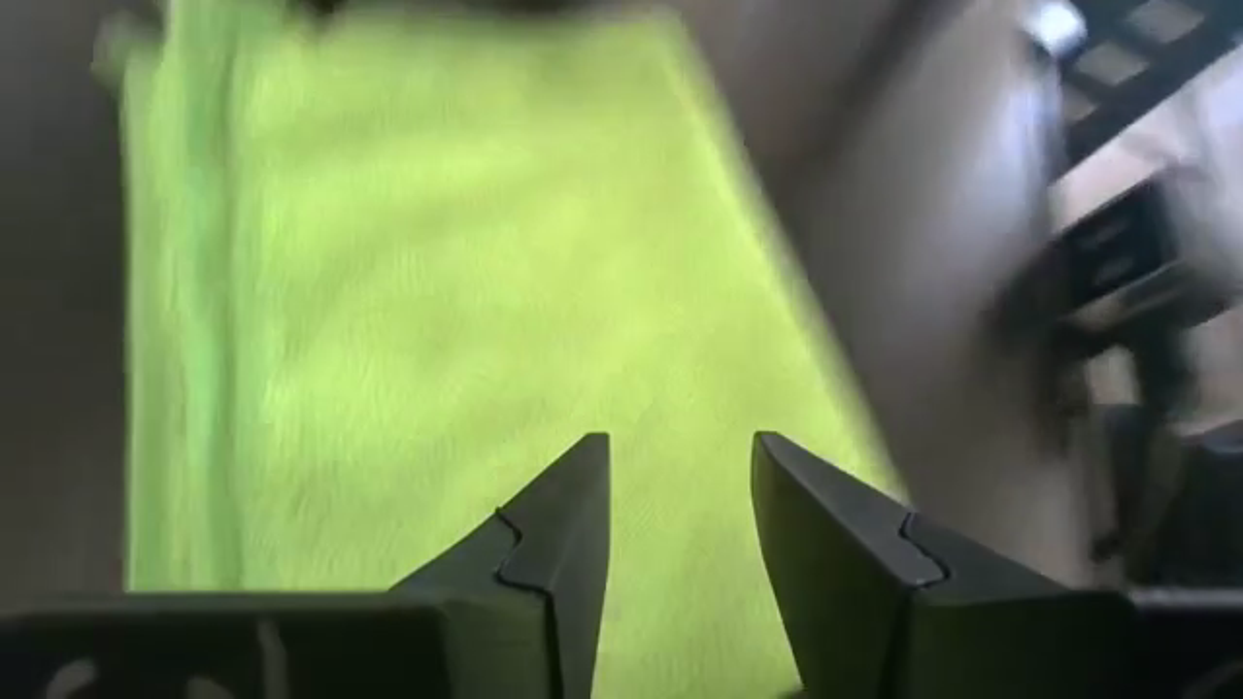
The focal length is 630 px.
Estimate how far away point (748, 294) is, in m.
0.20
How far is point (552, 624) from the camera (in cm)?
6.0
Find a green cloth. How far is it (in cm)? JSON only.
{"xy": [463, 272], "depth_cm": 17.4}
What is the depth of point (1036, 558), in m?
0.19
